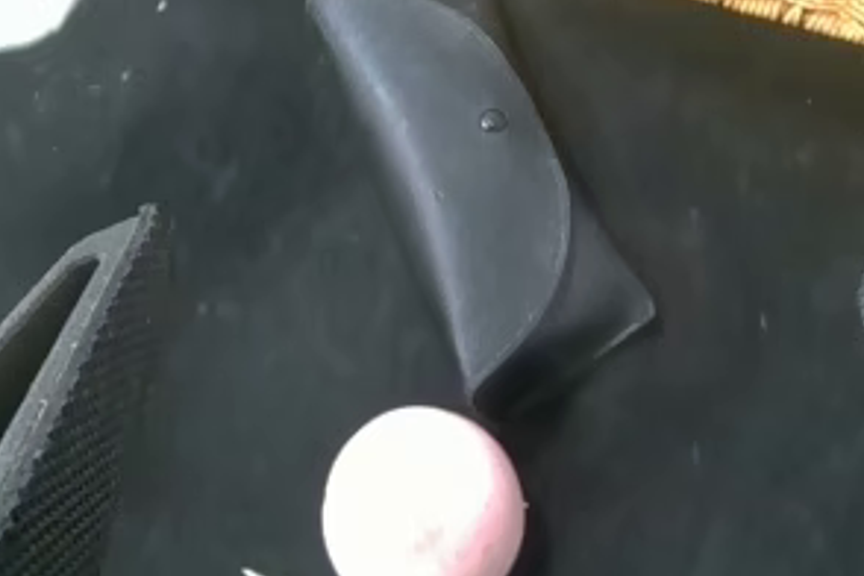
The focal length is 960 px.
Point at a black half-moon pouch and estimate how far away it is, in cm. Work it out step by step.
Location: (465, 198)
Endpoints: (397, 210), (552, 147)
Size in pixels = √((552 - 397)² + (210 - 147)²) = 167 px
Physical size ≈ 5.9 cm
Distance = focal length · physical size / size in pixels = 960 · 5.9 / 167 = 33.9 cm
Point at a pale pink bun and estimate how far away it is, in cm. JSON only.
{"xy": [424, 515], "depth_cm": 29.8}
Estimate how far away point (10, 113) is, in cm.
46.2
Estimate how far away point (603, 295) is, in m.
0.324
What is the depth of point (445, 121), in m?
0.340
